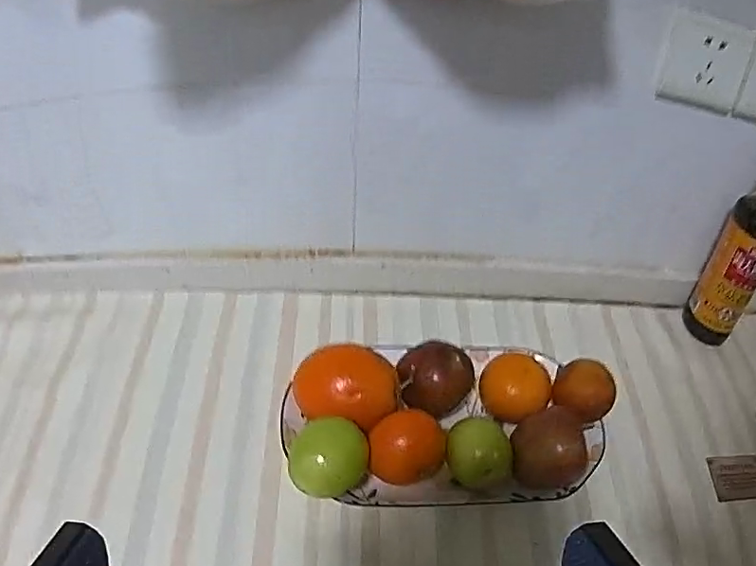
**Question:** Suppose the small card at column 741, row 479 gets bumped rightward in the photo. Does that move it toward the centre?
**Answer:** No.

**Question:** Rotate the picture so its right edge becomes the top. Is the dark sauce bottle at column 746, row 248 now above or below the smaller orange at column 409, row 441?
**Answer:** Above.

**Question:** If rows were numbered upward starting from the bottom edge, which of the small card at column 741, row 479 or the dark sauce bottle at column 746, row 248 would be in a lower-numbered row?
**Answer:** The small card.

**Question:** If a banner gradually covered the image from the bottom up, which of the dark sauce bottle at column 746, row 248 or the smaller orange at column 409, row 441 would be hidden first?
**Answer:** The smaller orange.

